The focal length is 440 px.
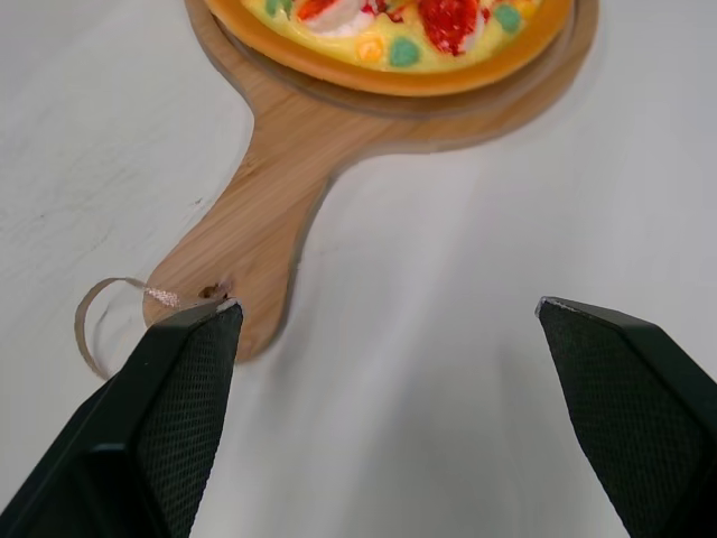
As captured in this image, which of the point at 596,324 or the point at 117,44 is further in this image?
the point at 117,44

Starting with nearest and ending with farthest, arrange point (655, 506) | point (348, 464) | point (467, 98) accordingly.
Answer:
point (655, 506), point (348, 464), point (467, 98)

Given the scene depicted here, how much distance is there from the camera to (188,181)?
16.5 cm

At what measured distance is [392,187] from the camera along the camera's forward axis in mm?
170

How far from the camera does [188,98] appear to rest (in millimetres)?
176

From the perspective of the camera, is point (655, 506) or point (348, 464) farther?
point (348, 464)

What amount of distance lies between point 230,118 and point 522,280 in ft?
0.431

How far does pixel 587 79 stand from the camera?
19.5 cm

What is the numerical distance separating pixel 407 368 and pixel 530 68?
138 millimetres

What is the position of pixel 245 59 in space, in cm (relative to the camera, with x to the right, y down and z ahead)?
(-4.6, -8.7, 17.5)

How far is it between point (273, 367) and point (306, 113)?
0.097 m

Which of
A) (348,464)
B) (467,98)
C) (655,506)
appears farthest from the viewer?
(467,98)

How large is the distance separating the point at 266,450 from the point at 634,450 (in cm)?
10.3

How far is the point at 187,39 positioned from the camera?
0.185 metres

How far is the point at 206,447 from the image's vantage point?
79 mm

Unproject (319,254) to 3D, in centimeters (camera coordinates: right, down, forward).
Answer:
(-1.4, -0.7, 15.9)

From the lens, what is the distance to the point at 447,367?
14.9 centimetres

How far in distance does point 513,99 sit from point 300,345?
133 millimetres

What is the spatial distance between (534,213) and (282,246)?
99 millimetres

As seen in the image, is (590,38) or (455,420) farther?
(590,38)

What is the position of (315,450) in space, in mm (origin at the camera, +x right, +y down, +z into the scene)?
(-14, 55, 137)

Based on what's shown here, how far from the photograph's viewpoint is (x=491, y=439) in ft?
0.463

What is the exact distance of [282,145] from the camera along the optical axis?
164 mm
